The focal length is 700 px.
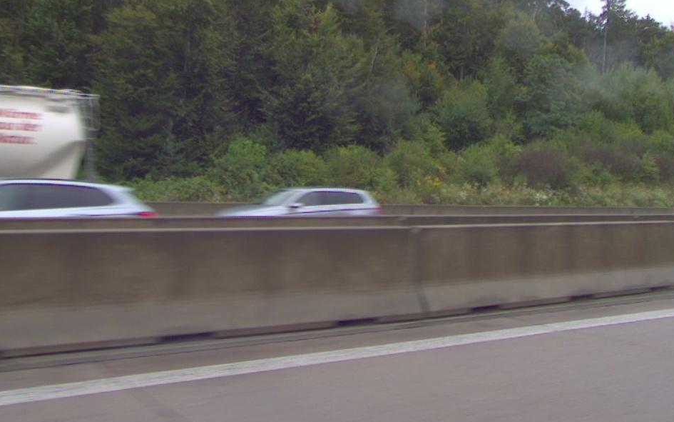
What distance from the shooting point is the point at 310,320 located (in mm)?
7462

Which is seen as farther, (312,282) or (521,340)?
(312,282)

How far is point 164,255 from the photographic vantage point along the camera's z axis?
6.58 m

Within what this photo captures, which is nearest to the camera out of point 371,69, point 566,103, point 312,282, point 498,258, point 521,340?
point 521,340

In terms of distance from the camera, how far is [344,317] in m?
7.75

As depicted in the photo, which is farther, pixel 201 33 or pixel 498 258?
pixel 201 33

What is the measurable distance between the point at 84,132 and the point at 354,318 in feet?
38.4

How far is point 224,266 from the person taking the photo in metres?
6.96

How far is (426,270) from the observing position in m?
8.57

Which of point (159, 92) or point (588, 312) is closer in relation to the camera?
point (588, 312)

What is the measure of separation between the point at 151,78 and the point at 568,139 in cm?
3347

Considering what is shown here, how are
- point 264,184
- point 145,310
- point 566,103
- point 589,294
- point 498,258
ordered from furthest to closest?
point 566,103, point 264,184, point 589,294, point 498,258, point 145,310

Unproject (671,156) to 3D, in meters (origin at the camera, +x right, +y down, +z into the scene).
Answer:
(26.43, -4.29, 60.17)

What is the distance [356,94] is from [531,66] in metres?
25.3

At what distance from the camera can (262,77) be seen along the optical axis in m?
66.2

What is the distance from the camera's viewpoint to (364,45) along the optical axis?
69.0m

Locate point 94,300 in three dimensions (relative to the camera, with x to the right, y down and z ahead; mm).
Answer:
(-2188, 783, 6149)

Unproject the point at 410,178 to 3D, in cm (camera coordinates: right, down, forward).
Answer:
(412, -186, 4165)

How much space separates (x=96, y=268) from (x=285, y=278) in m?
2.04

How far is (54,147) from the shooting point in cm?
1661

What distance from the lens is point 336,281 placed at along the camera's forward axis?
7.81 meters

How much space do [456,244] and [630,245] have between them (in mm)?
3802

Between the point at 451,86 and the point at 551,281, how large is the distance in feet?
210
